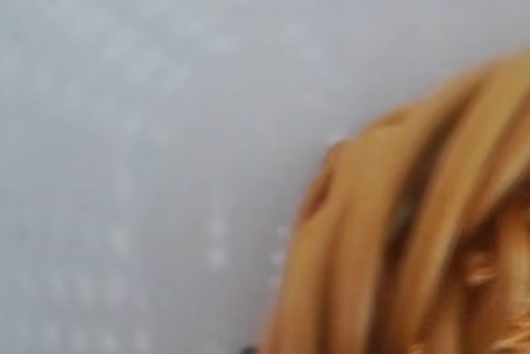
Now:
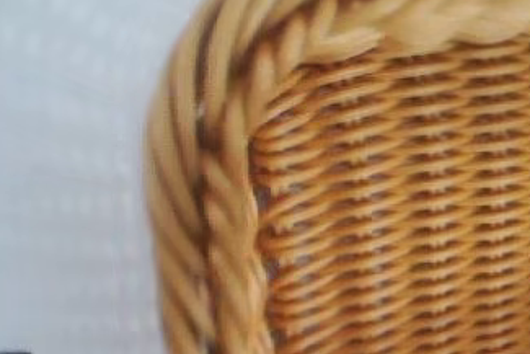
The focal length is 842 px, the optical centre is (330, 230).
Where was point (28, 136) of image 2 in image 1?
[16, 186]
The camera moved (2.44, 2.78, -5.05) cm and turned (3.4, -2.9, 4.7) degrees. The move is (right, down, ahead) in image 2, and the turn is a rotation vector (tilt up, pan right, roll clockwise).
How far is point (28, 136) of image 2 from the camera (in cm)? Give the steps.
Match in image 1: (16, 186)
Lens distortion: small
Without the rotation = (16, 186) rotated by (-3.4, 2.9, -4.7) degrees = (63, 260)
Disparity in y = 260 - 136 = 124 px
Pixels from centre = 260 - 230 = 30 px
Depth = (focal length · move down - pixels from centre · move ahead) / disparity = (842 · 2.78 - 30 · (-5.05)) / 124 = (2340.76 - (-151.5)) / 124 = 2492.26 / 124 = 20.1 cm
